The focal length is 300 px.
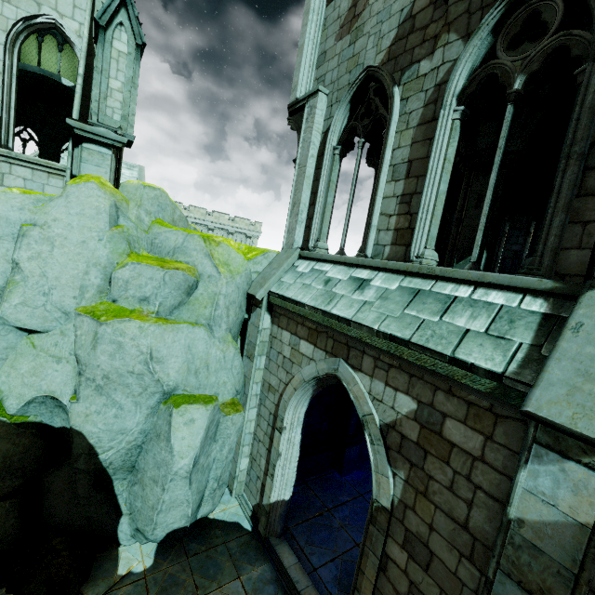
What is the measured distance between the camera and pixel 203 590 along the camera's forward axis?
6402 millimetres

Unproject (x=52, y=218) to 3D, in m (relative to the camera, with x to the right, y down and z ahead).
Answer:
(-5.36, -1.72, 6.51)

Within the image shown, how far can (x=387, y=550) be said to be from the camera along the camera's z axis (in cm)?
486

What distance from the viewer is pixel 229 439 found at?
7266mm

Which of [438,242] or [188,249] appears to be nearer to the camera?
[188,249]

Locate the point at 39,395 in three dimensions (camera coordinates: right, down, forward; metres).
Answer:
(-5.57, 2.12, 6.42)

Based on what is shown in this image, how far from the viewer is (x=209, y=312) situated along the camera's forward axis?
23.5 feet

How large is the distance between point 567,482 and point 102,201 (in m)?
9.06

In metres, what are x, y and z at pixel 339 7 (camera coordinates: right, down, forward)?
(1.14, -7.82, 8.03)

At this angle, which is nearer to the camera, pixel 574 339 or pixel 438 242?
pixel 574 339

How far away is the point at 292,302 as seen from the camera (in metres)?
7.20

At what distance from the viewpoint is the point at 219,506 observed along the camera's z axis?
8.57m

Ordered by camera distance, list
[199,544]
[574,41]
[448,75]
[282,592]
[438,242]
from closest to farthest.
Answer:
[574,41], [448,75], [282,592], [199,544], [438,242]

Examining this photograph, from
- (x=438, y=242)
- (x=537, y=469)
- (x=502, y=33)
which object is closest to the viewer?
(x=537, y=469)

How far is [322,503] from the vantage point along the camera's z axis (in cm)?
911

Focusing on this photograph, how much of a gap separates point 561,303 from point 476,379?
141cm

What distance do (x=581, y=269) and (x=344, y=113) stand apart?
626 cm

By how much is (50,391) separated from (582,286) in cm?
944

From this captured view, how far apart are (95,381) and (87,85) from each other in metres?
7.26

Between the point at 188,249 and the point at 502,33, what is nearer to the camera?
the point at 502,33

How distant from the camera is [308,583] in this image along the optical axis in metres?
6.73

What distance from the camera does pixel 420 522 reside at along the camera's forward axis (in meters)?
4.44

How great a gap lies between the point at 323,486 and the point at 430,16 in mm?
12477
